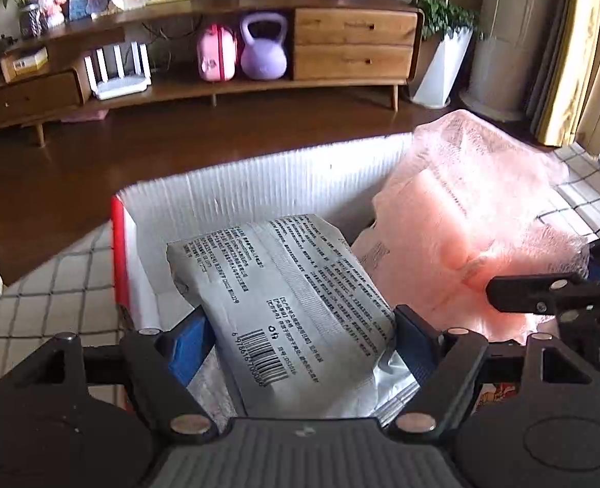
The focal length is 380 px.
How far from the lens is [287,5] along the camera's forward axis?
1191mm

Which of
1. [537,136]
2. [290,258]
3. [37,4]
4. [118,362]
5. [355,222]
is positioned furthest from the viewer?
[537,136]

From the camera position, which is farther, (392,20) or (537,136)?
(537,136)

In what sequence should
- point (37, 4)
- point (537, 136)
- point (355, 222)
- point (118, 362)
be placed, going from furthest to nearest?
point (537, 136) → point (37, 4) → point (355, 222) → point (118, 362)

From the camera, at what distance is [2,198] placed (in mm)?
1151

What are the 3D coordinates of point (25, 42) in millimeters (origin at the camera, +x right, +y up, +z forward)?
(-1090, 770, 1066)

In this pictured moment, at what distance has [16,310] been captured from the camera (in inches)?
11.17

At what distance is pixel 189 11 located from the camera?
3.794ft

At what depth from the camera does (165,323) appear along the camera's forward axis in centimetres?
29.2

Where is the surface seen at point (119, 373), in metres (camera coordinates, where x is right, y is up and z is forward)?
(-0.047, -0.034, 0.088)

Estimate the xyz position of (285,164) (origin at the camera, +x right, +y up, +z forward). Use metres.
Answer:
(-0.011, 0.057, 0.274)

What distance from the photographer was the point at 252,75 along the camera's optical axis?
54.15 inches

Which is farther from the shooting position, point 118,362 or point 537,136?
point 537,136

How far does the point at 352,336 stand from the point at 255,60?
1.401m

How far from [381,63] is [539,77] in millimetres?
754

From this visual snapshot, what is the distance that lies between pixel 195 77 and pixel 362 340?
153.0cm

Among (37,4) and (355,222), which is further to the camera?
(37,4)

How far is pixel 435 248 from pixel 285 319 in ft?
0.277

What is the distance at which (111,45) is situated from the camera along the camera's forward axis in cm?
125.8

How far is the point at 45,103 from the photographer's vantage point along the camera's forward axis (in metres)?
1.198

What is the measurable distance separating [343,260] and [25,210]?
1387mm

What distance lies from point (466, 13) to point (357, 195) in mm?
1532

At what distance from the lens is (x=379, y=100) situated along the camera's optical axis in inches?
64.86
